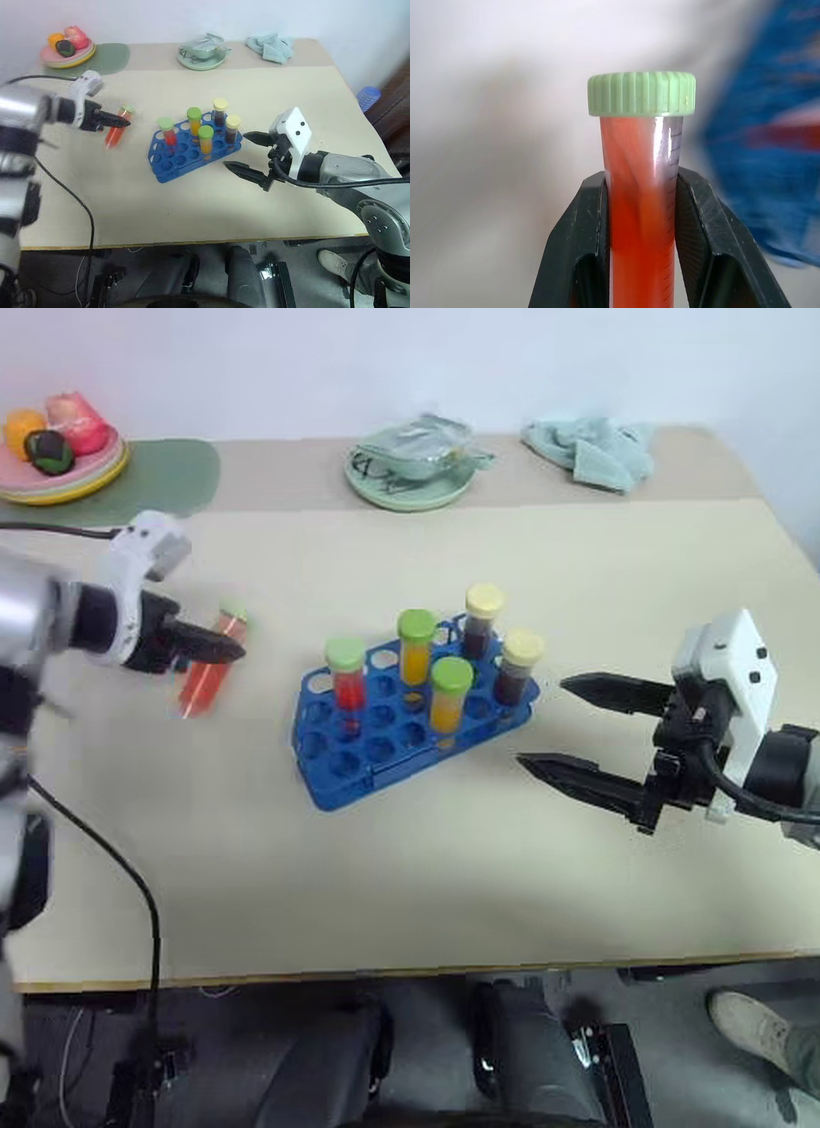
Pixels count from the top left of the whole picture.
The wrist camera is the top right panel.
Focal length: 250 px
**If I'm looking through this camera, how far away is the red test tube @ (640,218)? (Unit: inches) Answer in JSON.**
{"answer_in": 3.1}

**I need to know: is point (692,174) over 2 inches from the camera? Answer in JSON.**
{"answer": true}

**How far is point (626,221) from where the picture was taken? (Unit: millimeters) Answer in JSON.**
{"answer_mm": 80}

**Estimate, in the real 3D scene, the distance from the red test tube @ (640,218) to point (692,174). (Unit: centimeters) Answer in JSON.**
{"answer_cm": 2.2}

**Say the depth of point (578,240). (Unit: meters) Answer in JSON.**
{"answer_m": 0.062}

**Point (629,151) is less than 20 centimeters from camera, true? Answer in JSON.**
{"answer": true}

